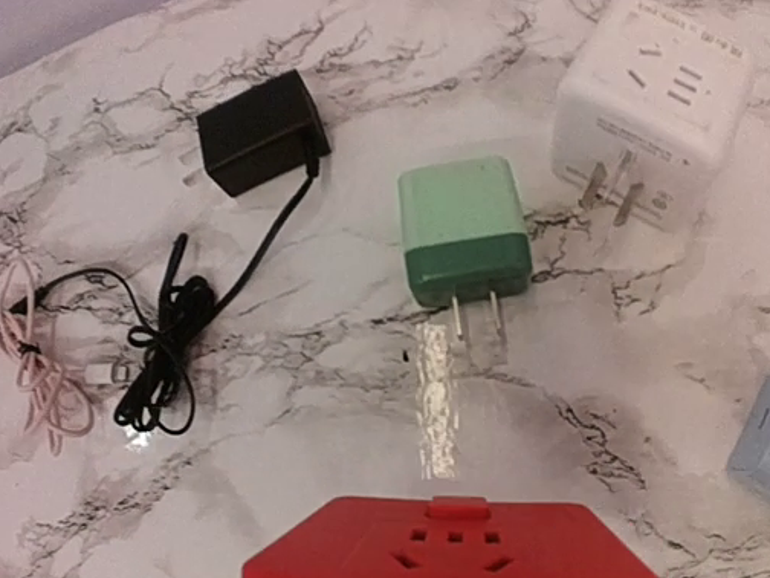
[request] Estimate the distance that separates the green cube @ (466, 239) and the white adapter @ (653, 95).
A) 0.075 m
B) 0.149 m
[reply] A
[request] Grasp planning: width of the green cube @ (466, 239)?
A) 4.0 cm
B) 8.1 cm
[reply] A
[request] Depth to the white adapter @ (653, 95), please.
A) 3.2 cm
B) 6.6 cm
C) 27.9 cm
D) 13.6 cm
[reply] D
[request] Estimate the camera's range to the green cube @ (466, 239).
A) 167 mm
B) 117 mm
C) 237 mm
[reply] A
